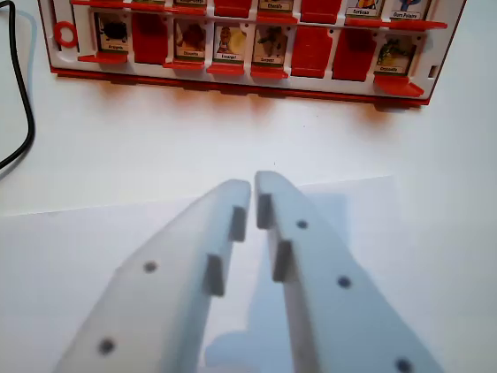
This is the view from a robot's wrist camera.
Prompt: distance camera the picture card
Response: 9.5 inches.

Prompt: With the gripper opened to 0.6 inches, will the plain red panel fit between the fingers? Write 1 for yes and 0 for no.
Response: 0

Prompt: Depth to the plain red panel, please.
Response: 9.4 inches.

